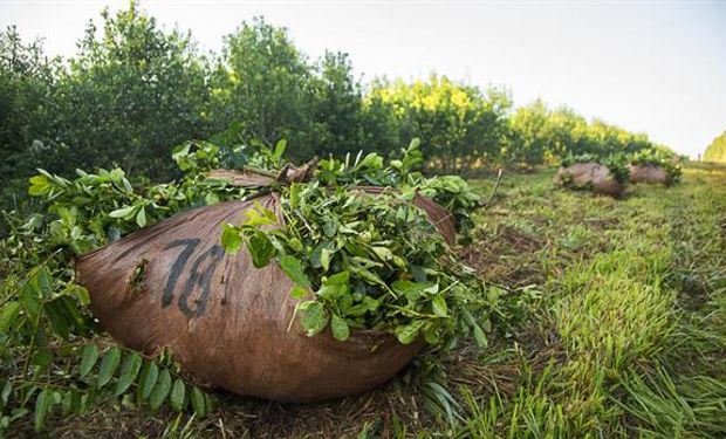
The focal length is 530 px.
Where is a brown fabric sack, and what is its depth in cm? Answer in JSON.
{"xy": [231, 309], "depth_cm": 150.0}
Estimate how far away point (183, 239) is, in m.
1.643
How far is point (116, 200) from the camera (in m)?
1.782
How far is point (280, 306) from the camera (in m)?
1.469
